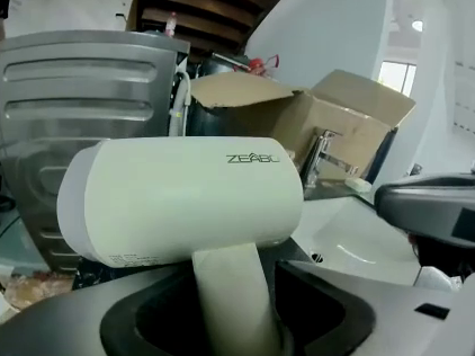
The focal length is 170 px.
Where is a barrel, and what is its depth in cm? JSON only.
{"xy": [179, 201], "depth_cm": 8.2}
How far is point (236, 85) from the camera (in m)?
0.460
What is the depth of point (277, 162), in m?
0.102
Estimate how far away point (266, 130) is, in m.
0.536
